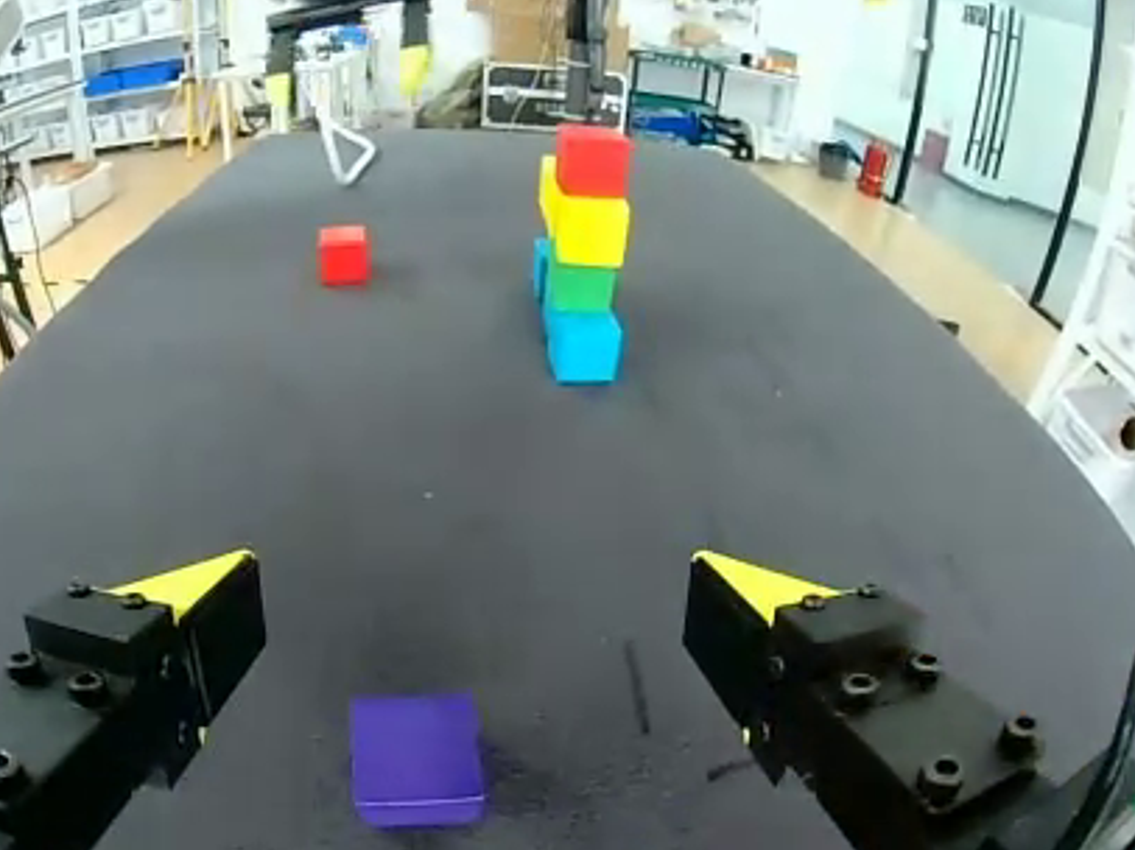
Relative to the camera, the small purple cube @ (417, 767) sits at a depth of 4.4 inches.
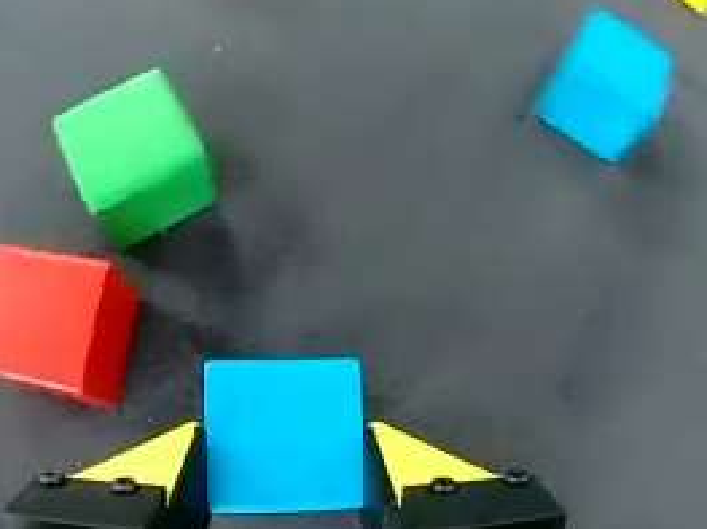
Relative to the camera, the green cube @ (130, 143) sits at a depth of 5.1 inches.
